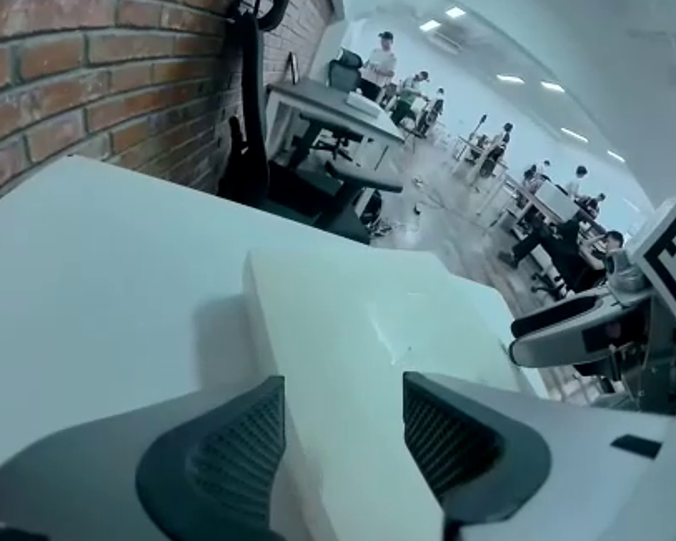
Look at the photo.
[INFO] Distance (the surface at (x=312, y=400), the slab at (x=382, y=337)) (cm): 7.8
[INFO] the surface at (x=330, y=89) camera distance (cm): 182.2
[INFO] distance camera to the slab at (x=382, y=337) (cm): 20.2
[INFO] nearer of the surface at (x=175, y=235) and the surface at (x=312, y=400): surface at (x=312, y=400)
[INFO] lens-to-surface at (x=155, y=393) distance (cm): 16.3
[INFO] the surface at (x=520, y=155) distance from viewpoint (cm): 367.3
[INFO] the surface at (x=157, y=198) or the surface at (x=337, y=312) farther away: surface at (x=157, y=198)
